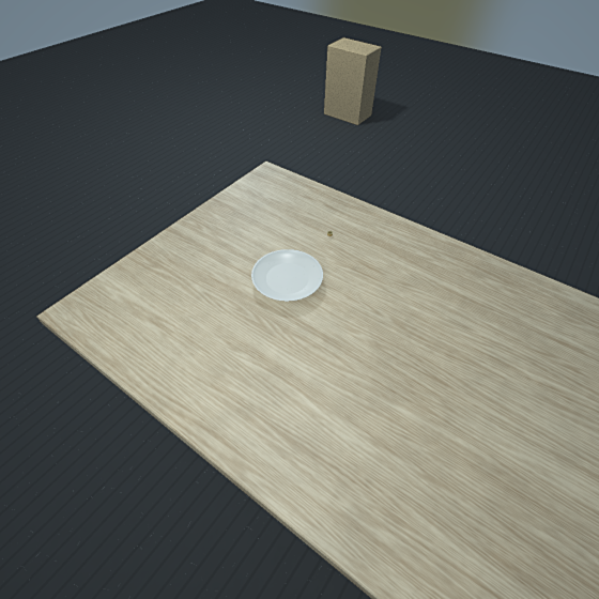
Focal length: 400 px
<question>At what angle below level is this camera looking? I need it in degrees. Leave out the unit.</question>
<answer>49</answer>
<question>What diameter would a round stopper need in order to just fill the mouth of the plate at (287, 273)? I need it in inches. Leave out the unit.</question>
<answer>6</answer>
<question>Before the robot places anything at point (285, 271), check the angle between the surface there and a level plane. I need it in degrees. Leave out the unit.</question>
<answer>0</answer>
